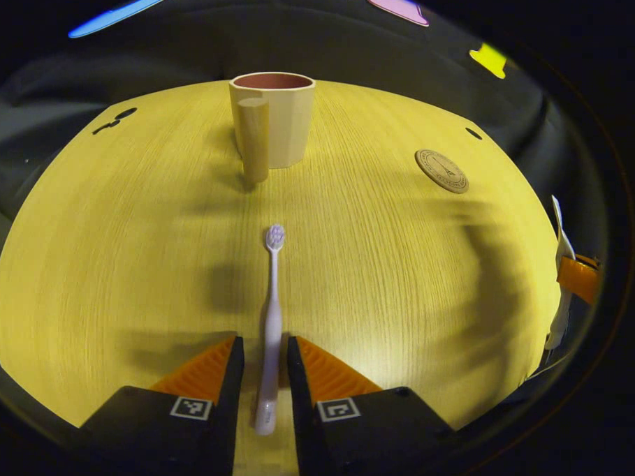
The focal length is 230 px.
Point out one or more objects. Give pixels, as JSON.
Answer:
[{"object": "cup", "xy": [272, 117]}]

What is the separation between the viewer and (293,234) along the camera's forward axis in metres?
0.18

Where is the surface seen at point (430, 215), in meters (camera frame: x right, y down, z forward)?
(0.125, -0.029, 0.222)

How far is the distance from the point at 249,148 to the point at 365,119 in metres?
0.26

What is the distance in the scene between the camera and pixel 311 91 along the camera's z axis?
0.510 feet

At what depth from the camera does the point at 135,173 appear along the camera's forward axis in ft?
0.60

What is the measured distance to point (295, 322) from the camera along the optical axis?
14.4cm

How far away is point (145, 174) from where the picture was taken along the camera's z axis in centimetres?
18.5

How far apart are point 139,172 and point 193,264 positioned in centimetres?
15.9

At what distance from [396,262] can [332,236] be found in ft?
0.20

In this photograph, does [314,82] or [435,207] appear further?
[435,207]

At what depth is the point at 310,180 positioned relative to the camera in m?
0.21

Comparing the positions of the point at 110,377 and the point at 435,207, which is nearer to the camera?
the point at 110,377

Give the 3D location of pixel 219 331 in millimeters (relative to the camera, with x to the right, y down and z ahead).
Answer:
(-65, 74, 130)

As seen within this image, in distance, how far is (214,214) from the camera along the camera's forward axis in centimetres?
17.5

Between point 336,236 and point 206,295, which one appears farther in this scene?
point 336,236

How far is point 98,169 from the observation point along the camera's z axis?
0.18 m

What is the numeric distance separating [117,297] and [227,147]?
0.694 feet
